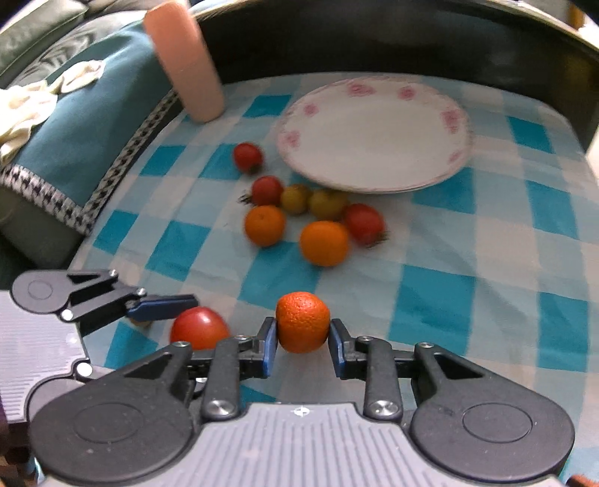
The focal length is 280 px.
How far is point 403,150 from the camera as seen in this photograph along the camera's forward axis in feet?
0.761

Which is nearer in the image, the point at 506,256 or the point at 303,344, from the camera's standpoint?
the point at 303,344

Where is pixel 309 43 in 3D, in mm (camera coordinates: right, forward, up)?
(11, 298, 298)

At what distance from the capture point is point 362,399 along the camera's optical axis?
0.154 metres

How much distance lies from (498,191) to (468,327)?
130mm

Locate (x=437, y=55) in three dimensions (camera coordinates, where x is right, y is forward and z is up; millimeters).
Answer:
(172, 251, 259)

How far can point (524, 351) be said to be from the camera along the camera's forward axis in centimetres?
13.5

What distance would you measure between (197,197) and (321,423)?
0.870 feet

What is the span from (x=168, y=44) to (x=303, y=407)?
376 millimetres

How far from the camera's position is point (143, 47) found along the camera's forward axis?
0.918 ft

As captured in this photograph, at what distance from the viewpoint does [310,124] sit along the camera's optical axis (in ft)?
0.876

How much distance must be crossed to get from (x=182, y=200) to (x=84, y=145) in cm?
16.6

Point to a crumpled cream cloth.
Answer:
(34, 105)

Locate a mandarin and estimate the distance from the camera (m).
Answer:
(303, 322), 0.131 m

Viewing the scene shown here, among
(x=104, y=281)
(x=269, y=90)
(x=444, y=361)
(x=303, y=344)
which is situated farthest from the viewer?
(x=269, y=90)

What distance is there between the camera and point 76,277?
0.471ft

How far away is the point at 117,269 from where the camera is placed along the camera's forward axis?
0.248m

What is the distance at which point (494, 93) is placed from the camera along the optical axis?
0.814ft

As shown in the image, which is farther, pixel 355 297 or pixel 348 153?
pixel 348 153
